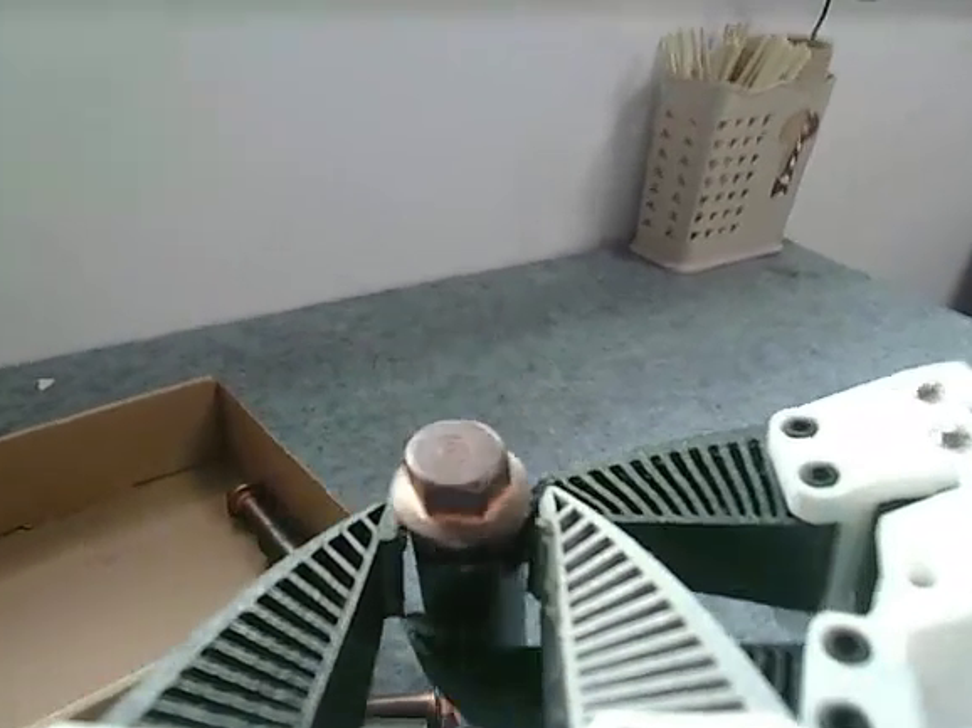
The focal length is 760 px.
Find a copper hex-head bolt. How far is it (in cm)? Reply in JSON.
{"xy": [461, 491], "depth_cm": 11.6}
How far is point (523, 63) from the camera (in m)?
0.56
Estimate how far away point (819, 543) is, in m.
0.12
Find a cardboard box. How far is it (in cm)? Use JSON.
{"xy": [66, 547], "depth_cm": 34.8}
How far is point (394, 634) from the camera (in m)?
0.32
